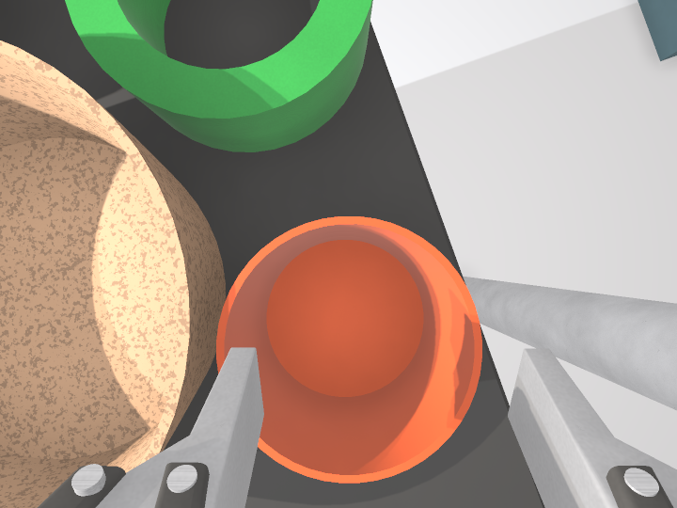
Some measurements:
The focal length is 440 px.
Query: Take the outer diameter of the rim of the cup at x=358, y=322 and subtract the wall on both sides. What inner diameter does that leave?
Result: 7 centimeters
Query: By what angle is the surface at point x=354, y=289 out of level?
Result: 0 degrees
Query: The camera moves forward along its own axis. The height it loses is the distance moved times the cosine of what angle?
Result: 1 degree
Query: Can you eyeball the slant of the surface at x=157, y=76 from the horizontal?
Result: 0 degrees
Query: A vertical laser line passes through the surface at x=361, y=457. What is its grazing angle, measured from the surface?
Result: 0 degrees
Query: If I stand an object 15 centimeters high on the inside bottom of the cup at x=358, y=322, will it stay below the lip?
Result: no
